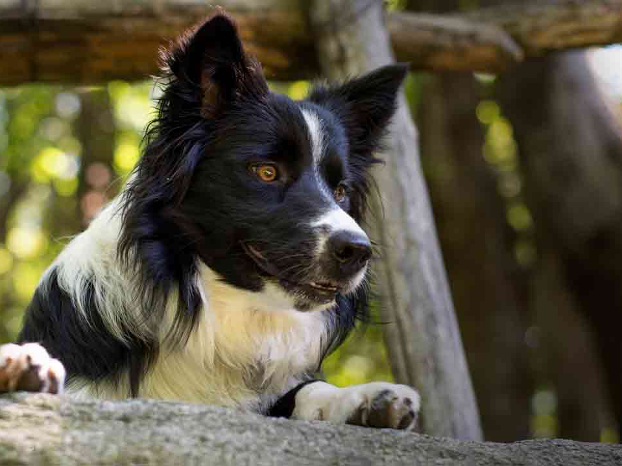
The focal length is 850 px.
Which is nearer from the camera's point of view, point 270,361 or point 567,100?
point 270,361

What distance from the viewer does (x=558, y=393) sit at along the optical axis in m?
10.9

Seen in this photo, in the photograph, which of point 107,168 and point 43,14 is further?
point 107,168

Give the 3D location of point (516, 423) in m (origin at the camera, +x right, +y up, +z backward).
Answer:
(2.38, -2.20, -9.82)

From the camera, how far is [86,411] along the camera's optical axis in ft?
8.67

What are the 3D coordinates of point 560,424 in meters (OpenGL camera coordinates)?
(3.20, -2.45, -10.89)

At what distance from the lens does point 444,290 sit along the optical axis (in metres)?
5.01

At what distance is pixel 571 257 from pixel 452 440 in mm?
6462

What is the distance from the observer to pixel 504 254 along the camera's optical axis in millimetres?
10610

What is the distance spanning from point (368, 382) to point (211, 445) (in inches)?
36.0

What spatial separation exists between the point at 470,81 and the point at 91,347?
25.0 feet

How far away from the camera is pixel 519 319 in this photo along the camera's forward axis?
34.6 ft

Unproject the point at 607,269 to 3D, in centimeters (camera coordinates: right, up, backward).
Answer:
(306, -38, -877)

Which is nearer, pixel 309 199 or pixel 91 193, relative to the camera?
pixel 309 199

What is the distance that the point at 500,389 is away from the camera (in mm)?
9767

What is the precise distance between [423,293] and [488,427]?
5.39 metres

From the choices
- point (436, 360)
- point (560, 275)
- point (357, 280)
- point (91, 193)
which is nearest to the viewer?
point (357, 280)

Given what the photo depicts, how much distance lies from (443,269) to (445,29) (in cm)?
173

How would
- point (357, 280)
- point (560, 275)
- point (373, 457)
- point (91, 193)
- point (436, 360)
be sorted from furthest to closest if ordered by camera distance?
1. point (560, 275)
2. point (91, 193)
3. point (436, 360)
4. point (357, 280)
5. point (373, 457)

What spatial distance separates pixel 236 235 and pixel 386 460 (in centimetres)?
128

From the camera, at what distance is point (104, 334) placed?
3525 millimetres

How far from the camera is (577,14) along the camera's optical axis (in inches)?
233

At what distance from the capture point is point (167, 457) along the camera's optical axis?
2495mm
